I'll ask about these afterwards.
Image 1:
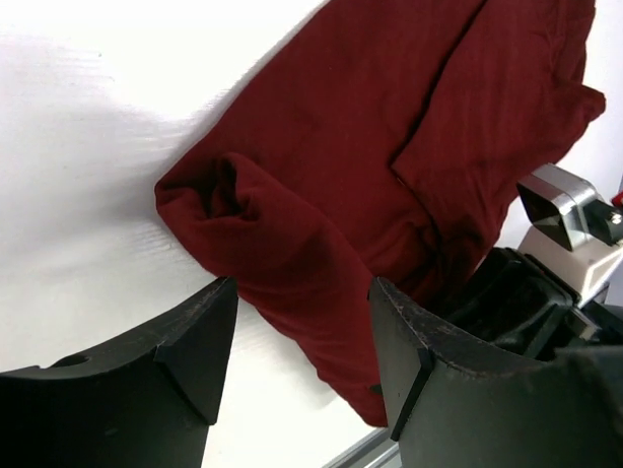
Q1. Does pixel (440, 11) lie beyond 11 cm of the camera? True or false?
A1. True

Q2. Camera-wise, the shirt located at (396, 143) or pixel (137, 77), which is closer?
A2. Pixel (137, 77)

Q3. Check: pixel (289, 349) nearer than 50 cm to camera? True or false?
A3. True

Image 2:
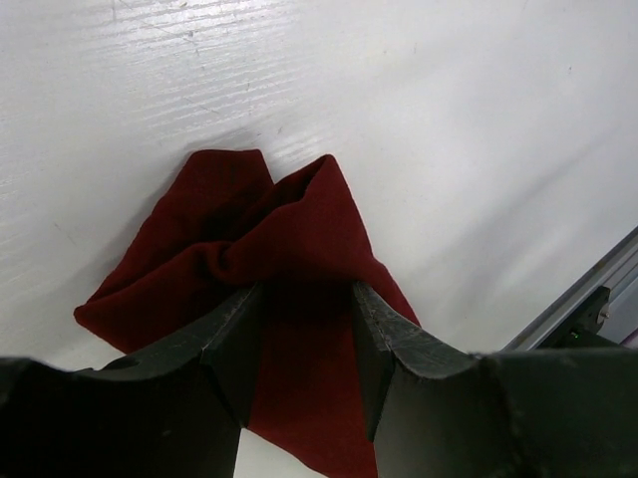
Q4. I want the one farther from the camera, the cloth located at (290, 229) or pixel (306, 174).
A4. Pixel (306, 174)

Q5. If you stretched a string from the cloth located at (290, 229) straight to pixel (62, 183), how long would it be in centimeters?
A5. Approximately 7.7 cm

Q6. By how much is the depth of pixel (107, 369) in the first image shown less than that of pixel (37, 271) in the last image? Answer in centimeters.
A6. 6.6 cm

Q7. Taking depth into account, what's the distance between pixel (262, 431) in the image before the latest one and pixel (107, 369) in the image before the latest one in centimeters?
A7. Approximately 23.2 cm

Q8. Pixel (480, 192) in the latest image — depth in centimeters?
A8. Approximately 26.9 cm

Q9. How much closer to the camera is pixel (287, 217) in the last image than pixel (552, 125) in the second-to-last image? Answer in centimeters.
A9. 19.9 cm

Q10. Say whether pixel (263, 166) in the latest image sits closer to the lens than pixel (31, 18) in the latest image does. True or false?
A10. False

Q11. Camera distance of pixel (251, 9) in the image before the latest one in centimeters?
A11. Approximately 18.1 cm

